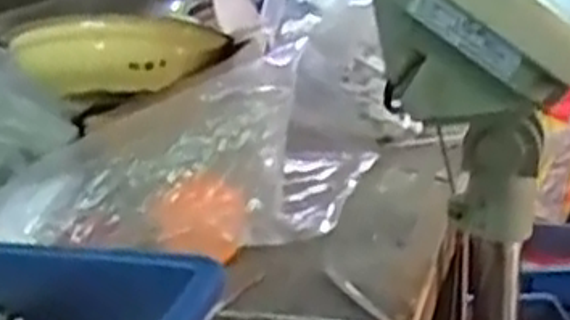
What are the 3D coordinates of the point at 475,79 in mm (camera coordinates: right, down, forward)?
(132, -56, 680)

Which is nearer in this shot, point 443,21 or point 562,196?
point 443,21

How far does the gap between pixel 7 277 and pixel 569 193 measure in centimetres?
216.2

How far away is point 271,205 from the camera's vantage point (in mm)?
629

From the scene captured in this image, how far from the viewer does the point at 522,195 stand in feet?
2.607

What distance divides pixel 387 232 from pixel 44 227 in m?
0.312

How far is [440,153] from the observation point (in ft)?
3.311

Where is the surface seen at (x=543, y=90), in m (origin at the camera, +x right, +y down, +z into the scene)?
(0.168, -0.045, 0.638)

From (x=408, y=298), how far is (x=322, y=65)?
0.550 metres

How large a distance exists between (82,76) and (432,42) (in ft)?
1.255

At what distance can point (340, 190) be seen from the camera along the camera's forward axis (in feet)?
2.410

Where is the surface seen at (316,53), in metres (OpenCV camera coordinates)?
(0.040, -0.134, 1.242)

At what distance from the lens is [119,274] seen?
1.941 ft

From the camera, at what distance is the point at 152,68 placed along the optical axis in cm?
89.9

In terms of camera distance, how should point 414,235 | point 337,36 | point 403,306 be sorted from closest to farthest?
point 403,306, point 414,235, point 337,36

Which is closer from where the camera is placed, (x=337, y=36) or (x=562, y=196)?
(x=337, y=36)

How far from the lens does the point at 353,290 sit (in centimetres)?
75.3

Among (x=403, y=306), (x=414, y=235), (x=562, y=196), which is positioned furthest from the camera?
(x=562, y=196)

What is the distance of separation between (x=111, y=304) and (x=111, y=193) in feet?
0.392

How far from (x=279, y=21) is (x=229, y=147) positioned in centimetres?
65.3

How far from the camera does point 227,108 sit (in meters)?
0.681

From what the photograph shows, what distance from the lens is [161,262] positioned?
1.912ft

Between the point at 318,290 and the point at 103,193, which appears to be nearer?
the point at 103,193
